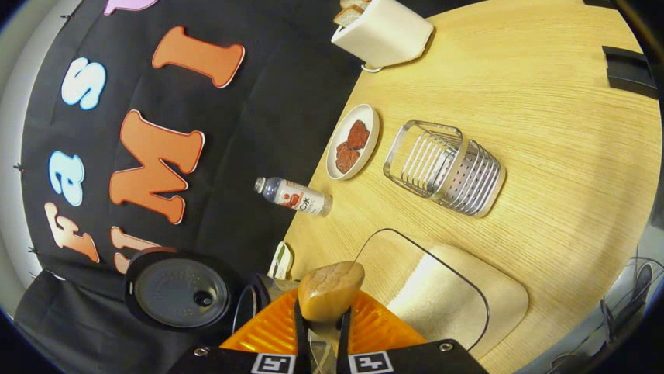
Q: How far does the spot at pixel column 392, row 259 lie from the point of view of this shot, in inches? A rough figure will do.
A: It's 14 in away.
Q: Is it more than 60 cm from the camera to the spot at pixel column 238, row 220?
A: yes
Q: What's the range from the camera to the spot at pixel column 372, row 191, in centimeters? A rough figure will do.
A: Estimated at 48 cm.
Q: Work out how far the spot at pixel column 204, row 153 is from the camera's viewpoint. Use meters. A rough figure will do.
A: Maybe 0.71 m.
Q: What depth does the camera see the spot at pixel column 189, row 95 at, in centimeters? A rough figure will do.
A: The depth is 63 cm.
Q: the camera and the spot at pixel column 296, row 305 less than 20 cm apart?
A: yes
